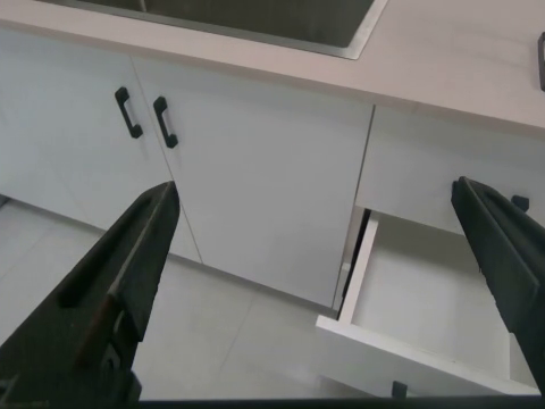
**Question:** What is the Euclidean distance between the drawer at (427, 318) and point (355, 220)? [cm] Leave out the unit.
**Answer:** 23.6

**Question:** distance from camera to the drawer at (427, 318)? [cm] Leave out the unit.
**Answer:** 71.0

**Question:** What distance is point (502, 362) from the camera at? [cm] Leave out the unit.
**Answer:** 65.4

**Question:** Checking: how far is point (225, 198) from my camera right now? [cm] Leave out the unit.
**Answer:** 79.6

